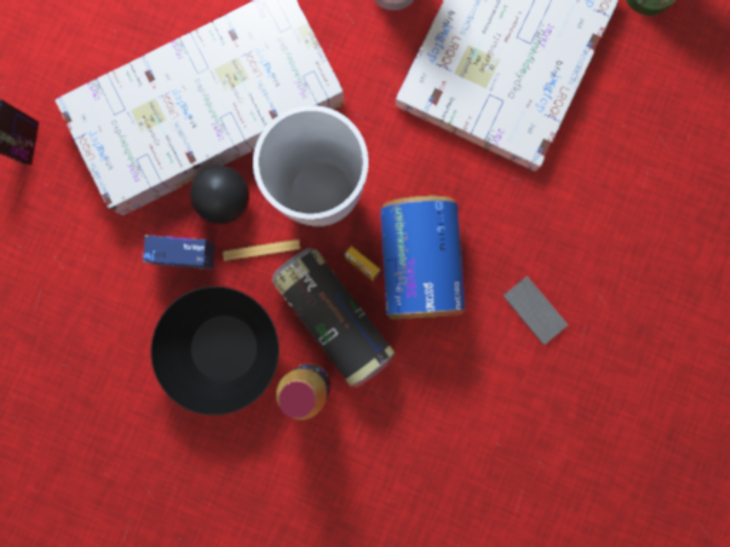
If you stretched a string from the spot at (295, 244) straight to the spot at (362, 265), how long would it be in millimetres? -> 92mm
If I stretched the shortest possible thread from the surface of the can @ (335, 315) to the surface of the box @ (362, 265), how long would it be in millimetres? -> 18mm
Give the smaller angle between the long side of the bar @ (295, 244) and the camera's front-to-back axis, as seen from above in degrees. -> 82 degrees
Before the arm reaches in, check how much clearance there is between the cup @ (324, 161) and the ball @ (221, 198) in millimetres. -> 32mm
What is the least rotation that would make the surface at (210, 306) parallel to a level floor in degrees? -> 50 degrees
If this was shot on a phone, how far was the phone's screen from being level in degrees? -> 4 degrees
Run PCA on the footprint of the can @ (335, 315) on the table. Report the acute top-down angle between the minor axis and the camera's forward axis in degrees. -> 53 degrees
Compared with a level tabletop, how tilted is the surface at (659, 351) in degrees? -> 0 degrees
